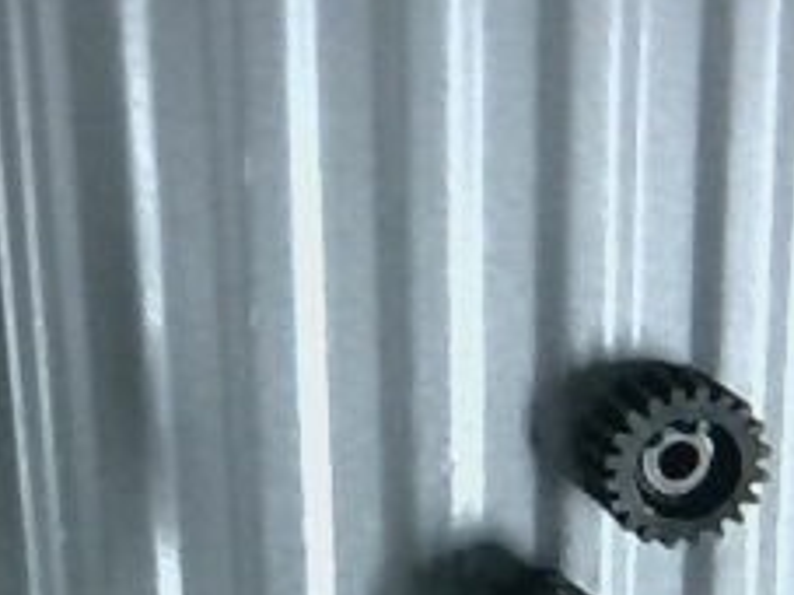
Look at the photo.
Prompt: For a two-finger grasp, how wide is the small black gear located at (662, 446)? Use a full sentence.
Response: In reality, the small black gear located at (662, 446) is 0.9 inches wide.

Prompt: What is the Euclidean distance between the small black gear located at (662, 446) and the ribbed metal tray located at (369, 29)? Use a full sentence.
Response: The straight-line distance between the small black gear located at (662, 446) and the ribbed metal tray located at (369, 29) is 2.5 inches.

Prompt: Tell me the distance between the camera and the small black gear located at (662, 446). Use a full sentence.
Response: The distance between the lens and the small black gear located at (662, 446) is 8.1 inches.

